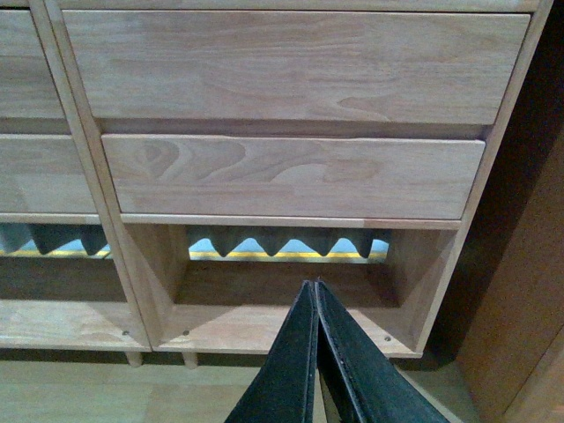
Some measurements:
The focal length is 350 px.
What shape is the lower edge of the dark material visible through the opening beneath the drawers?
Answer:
It has a zigzag shape with a row of downward points.
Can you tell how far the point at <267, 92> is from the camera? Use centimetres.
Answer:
Roughly 45.1 cm
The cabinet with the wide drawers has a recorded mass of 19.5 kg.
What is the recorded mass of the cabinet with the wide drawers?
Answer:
19.5 kg
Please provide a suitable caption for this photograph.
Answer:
A pale cabinet with wide drawers stands above an open lower compartment, with a dark pointed gripper in the foreground.
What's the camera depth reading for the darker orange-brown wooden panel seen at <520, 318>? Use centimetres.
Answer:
Roughly 60.0 cm
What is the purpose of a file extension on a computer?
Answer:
A file extension indicates the format of a file and helps the operating system select a program to open it.
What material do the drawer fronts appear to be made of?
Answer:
Light-coloured wood
